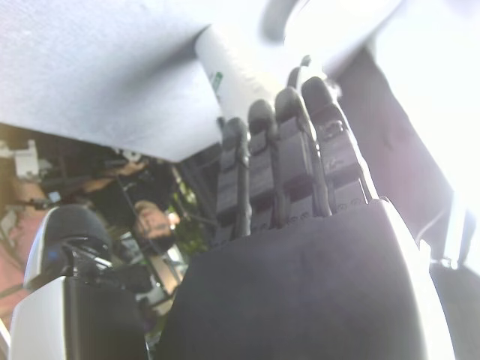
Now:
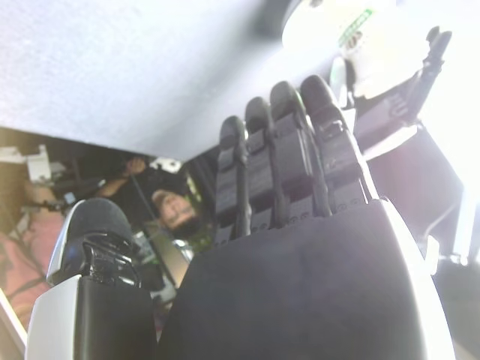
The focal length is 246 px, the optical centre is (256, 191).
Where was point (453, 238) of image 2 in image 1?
[443, 242]
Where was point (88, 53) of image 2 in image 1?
[89, 47]
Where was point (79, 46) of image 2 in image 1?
[81, 39]
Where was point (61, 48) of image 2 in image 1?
[62, 41]
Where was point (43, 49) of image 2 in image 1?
[43, 41]
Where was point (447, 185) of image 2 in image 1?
[438, 191]
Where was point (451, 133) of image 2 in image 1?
[443, 140]
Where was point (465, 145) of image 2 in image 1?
[456, 152]
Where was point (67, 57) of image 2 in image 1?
[67, 50]
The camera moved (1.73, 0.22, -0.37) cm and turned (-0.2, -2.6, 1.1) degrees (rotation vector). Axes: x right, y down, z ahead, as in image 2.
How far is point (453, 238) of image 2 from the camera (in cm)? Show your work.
Match in image 1: (443, 242)
Lens distortion: small
Corrected for the turn = (443, 242) rotated by (0.2, 2.6, -1.1) degrees = (462, 239)
Disparity in x = 462 - 453 = 9 px, too small to triangulate
Depth by eye ≈ 54.9 cm
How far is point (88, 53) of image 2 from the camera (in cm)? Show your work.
Match in image 1: (89, 47)
Lens distortion: small
Corrected for the turn = (89, 47) rotated by (0.2, 2.6, -1.1) degrees = (102, 53)
Disparity in x = 102 - 88 = 14 px
Pixels from centre = 102 - 256 = -154 px
Depth = (focal length · move right - pixels from centre · move ahead) / disparity = (246 · 1.73 - (-154) · (-0.37)) / 14 = (425.58 - 56.98) / 14 = 368.6 / 14 = 26.3 cm
